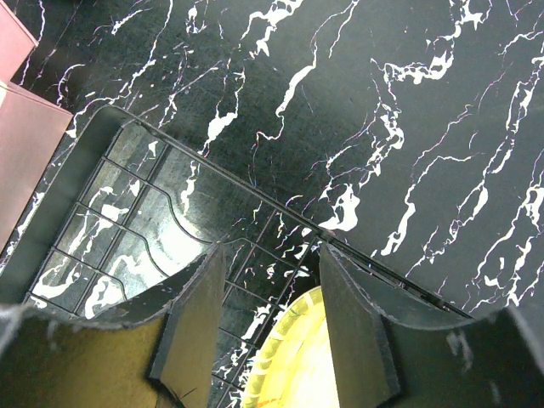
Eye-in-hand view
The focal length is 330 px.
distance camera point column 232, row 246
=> About 10.6 in from the camera.
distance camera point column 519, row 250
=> About 12.3 in from the camera.
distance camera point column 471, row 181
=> About 11.7 in from the camera.
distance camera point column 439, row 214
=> About 11.7 in from the camera.
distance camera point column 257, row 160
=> About 10.5 in from the camera.
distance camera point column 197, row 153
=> About 10.2 in from the camera.
